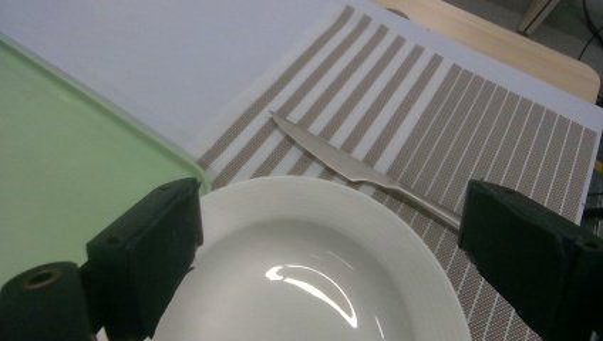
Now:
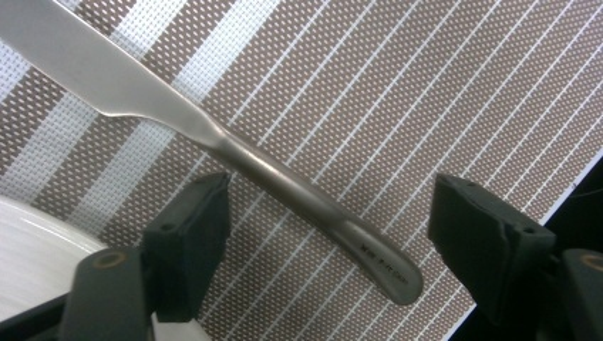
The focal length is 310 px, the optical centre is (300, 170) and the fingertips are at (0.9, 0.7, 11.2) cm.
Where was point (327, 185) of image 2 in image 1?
[462, 210]
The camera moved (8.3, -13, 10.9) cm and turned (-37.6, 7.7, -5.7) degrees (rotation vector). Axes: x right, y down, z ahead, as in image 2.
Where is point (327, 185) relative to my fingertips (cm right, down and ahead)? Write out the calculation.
Same point in image 1: (462, 210)
Lens distortion: small
Without the rotation = (462, 210) rotated by (37.6, -7.7, 5.7) degrees = (433, 10)
Disparity in y = 10 - 185 = -175 px
Pixels from centre = 10 - 170 = -160 px
Depth = (focal length × move down - pixels from centre × move ahead) / disparity = (310 × (-13) - (-160) × 10.9) / (-175) = (-4030 - (-1744)) / (-175) = -2286 / (-175) = 13.1 cm
Right of the camera = (x - centre x) × depth / focal length = (327 - 300) × 13.1 / 310 = 1.1 cm
Down from the camera = (y - centre y) × depth / focal length = (185 - 170) × 13.1 / 310 = 0.6 cm
Offset = (right, down, depth) - fingertips = (1.1, 0.6, 13.1) - (0.9, 0.7, 11.2) = (0.2, -0.1, 1.9) cm
Between the fingers? no
